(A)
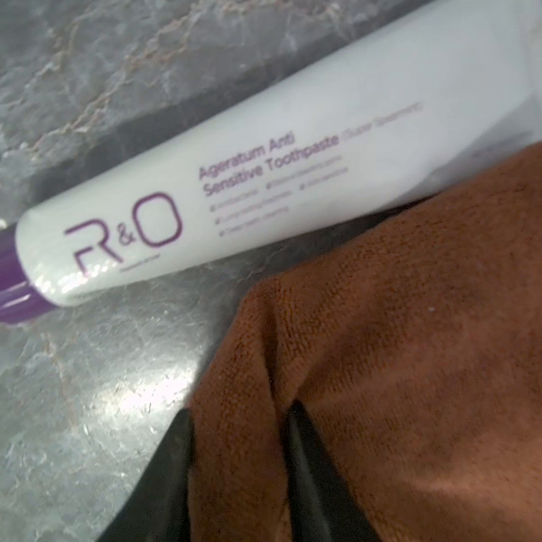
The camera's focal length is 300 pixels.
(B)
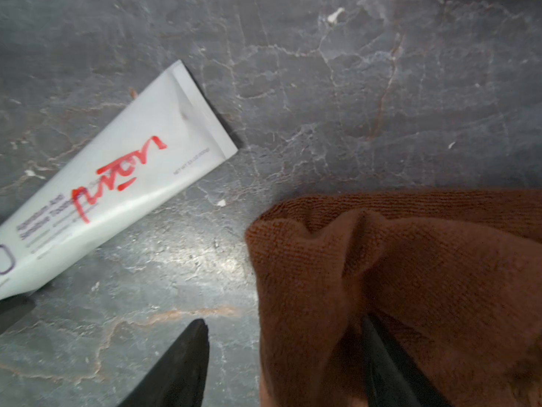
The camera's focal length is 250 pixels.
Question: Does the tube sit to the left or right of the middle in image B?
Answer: left

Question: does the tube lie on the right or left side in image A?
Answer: right

